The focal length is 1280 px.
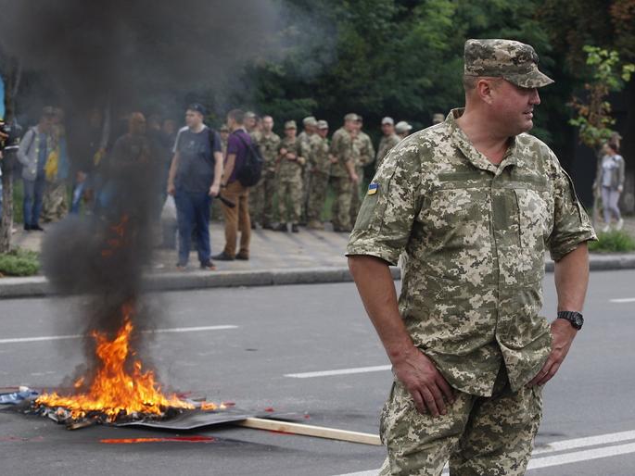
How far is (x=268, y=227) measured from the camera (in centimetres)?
1923

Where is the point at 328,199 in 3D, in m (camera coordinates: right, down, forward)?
(0.22, -0.77, 25.58)

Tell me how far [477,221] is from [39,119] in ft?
23.8

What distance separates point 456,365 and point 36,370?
5.11 meters

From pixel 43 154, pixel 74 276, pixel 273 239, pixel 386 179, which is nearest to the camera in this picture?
pixel 386 179

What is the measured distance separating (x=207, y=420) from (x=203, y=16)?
2.42 meters

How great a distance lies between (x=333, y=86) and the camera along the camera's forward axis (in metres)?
26.1

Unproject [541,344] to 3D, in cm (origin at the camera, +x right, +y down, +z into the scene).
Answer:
(65, 31, 370)

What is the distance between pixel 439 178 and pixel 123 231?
12.3 feet

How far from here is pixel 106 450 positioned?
6015mm

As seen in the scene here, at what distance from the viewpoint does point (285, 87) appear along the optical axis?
23.6m

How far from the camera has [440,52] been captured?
89.0 ft

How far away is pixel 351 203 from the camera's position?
1944 cm

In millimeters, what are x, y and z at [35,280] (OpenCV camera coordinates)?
(-2745, 411, 12497)

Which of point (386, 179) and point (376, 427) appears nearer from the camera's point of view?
point (386, 179)

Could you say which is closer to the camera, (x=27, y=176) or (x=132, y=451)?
(x=132, y=451)

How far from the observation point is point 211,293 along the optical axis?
13014mm

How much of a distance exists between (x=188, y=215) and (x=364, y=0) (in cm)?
1053

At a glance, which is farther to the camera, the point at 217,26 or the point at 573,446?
the point at 217,26

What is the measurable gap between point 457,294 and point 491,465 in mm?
505

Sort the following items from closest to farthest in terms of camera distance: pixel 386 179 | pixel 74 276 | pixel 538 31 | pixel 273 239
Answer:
1. pixel 386 179
2. pixel 74 276
3. pixel 273 239
4. pixel 538 31

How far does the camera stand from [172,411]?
6.62m

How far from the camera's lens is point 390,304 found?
138 inches
